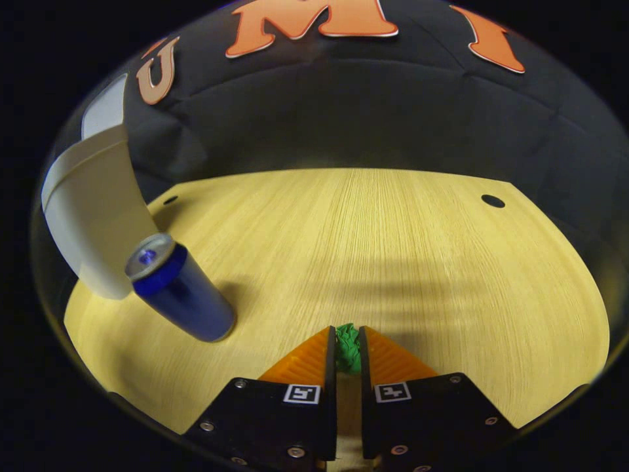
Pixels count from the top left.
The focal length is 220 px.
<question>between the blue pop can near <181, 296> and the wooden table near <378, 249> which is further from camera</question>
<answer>The wooden table.</answer>
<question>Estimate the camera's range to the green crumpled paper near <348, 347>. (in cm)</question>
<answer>12.7 centimeters.</answer>
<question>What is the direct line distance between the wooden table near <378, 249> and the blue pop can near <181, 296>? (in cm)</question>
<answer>21.8 centimeters.</answer>
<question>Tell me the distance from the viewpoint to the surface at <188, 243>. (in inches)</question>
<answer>12.4 inches.</answer>
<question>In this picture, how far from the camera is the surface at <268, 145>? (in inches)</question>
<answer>18.2 inches.</answer>
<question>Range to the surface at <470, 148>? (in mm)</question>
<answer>338 millimeters.</answer>
